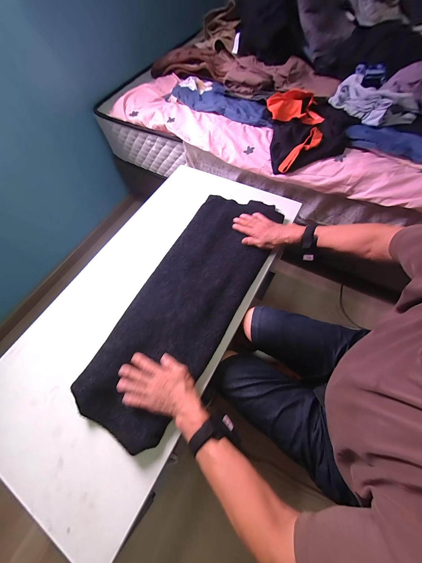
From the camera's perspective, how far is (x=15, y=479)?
0.422 m

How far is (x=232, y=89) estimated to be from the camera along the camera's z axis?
0.802m

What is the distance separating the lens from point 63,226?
3.973 feet

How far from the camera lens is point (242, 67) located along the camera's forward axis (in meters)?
0.776

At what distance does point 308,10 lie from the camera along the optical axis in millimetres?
678

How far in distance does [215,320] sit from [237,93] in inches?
34.37

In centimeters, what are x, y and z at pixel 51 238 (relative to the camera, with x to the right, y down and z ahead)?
(-91.8, -25.0, 121.1)

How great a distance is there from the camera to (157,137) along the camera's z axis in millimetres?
820

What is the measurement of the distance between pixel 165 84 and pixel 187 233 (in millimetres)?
740

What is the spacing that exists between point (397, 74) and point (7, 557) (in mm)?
2124

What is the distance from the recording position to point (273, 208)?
678 mm

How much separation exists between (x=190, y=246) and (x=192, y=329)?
0.244 metres

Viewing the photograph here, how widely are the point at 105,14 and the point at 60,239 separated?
1.097 m

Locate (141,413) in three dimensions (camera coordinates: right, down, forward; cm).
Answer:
(-14.7, 27.9, 44.5)

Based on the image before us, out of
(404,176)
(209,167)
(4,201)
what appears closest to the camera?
(404,176)

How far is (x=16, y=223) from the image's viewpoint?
43.28 inches

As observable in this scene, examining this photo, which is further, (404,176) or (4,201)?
(4,201)

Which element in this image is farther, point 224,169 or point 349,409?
point 224,169

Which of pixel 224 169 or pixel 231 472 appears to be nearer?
pixel 231 472

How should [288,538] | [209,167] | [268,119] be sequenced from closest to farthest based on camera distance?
[288,538], [268,119], [209,167]

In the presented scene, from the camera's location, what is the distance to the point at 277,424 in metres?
0.458

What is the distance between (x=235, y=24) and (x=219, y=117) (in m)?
0.413

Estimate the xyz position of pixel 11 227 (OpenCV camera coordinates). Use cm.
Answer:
(-103.7, -28.1, 109.3)
